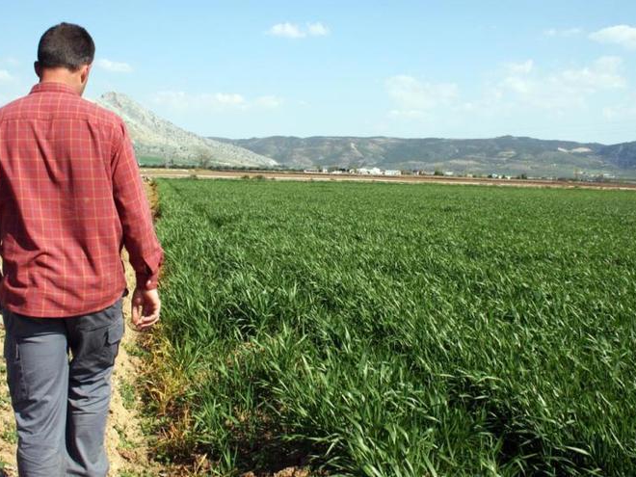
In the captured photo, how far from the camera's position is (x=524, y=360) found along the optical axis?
456cm

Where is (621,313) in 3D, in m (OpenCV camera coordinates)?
(3.30, 0.82, 6.50)

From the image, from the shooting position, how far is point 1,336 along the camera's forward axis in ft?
19.2

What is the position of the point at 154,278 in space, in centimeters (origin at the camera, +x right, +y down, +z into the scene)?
(-79, 19, 284)

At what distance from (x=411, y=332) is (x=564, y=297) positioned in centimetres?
298

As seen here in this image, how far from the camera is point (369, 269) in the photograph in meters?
8.87

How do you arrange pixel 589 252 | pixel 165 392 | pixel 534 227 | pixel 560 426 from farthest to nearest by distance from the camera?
pixel 534 227 > pixel 589 252 > pixel 165 392 > pixel 560 426

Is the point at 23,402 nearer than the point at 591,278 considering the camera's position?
Yes

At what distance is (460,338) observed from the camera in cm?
486

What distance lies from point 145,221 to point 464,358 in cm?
275

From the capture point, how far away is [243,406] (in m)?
4.17

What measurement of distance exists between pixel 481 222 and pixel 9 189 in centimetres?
1833

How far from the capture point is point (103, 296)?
266 centimetres

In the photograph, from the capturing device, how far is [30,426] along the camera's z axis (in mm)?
2604

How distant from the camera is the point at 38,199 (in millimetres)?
2481

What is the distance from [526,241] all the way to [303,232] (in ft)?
17.1

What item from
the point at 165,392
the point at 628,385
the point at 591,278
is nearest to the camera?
the point at 628,385

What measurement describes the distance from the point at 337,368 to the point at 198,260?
5.38 metres

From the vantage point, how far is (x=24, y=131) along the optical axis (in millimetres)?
2458

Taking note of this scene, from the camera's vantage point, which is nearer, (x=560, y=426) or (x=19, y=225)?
(x=19, y=225)

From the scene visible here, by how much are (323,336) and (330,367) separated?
0.95 m

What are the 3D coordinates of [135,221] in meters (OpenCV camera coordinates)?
(-0.84, -0.08, 2.69)
